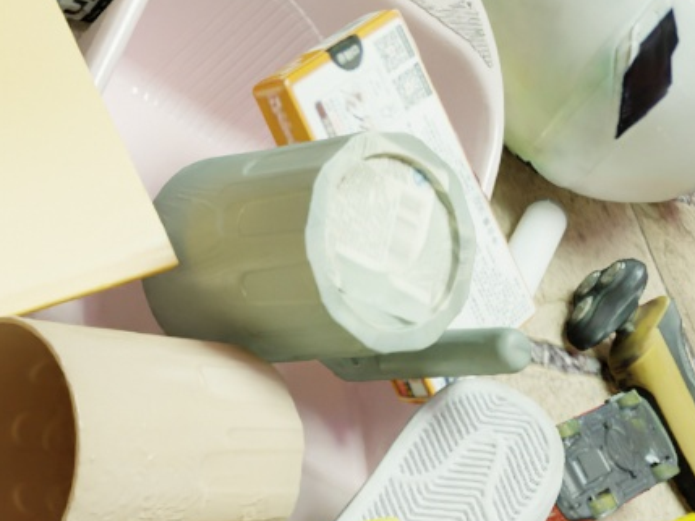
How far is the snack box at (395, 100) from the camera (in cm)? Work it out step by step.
Edges: (360, 17), (470, 374)
Real size ≈ 15.8 cm
Size in pixels = √((470 - 360)² + (374 - 17)²) = 374 px
Focal length ≈ 1490 px
Depth = focal length · real size / size in pixels = 1490 · 15.8 / 374 = 62.9 cm
